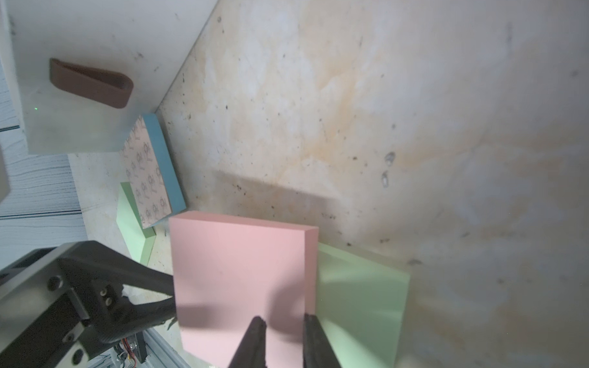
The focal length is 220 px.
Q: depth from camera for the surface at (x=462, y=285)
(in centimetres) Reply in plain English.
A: The surface at (x=462, y=285) appears at a camera distance of 7.1 cm.
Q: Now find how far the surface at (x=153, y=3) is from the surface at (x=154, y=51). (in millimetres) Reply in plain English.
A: Going straight from the surface at (x=154, y=51) to the surface at (x=153, y=3) covers 29 mm.
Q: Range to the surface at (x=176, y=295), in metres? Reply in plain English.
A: From the viewpoint of this photo, the surface at (x=176, y=295) is 0.115 m away.
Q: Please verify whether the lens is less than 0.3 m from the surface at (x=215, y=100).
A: yes
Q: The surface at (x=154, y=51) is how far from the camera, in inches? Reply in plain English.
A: The depth of the surface at (x=154, y=51) is 5.1 in.
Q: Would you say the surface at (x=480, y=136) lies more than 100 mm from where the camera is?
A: no
